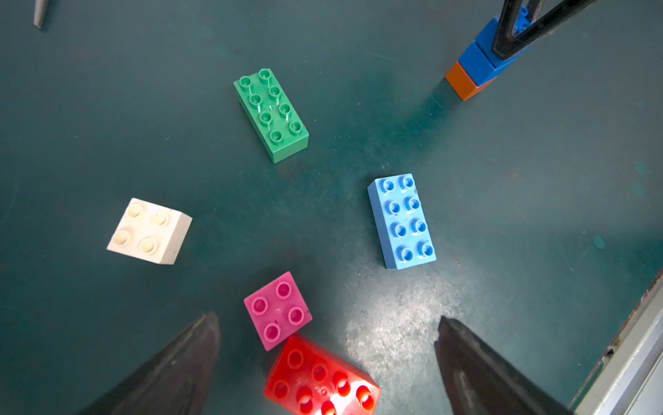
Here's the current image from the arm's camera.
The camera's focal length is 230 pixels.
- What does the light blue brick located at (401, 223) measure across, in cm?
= 3.5
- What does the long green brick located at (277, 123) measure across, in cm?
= 3.2
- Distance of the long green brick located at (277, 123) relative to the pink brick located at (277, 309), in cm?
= 12.1
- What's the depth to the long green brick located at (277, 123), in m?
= 0.174
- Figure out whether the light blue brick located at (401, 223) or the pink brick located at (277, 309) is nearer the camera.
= pink brick
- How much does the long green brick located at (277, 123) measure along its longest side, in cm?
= 6.6
